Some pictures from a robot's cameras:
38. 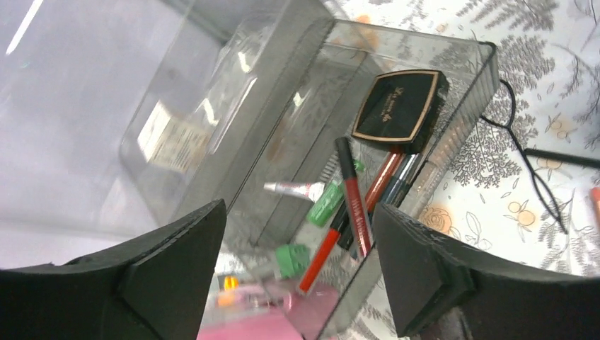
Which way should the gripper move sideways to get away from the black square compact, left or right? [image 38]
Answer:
Left
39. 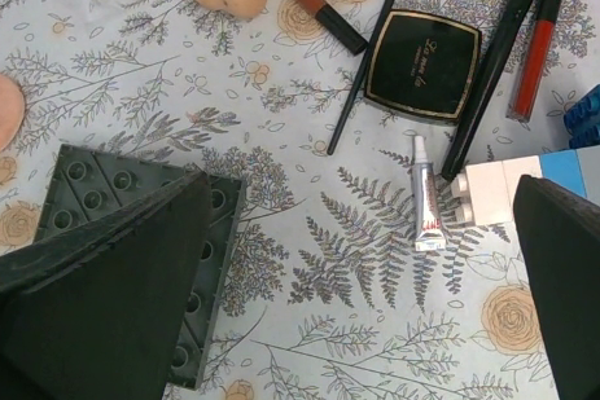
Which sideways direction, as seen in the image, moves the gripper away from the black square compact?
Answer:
Left
